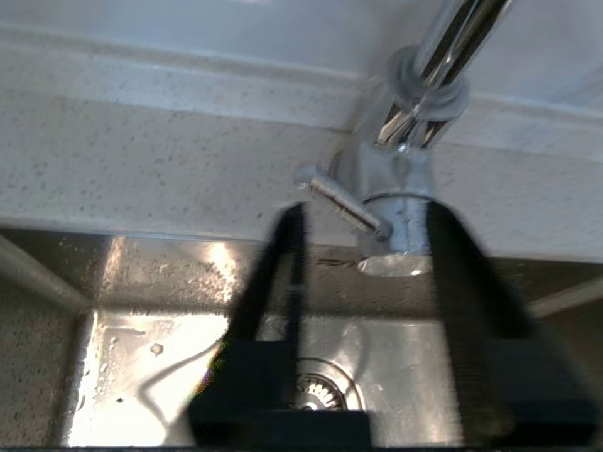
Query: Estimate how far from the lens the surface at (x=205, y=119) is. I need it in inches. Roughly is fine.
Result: About 11 in.
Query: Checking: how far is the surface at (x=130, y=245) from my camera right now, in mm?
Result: About 267 mm.
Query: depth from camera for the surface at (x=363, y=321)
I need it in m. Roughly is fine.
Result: About 0.48 m.
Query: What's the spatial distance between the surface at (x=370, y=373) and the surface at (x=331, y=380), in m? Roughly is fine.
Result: About 0.05 m.
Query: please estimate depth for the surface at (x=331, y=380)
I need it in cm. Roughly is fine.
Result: About 45 cm.
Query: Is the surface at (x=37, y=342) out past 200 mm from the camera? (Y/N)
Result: Y.
